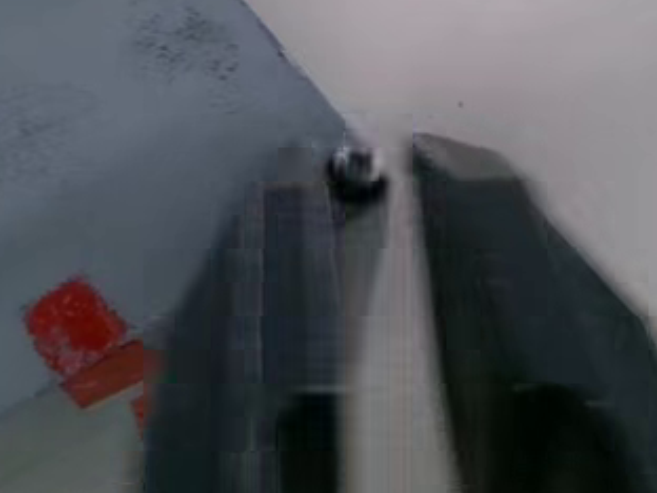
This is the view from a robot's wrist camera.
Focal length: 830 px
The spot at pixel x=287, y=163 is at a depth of 4 inches.
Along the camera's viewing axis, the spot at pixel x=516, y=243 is 3 inches out.
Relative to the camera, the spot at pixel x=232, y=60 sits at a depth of 5 inches.
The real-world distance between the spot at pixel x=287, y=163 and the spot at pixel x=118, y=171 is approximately 1 inch.
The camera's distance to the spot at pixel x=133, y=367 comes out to 4 inches.
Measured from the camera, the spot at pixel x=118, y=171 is 4 inches away.
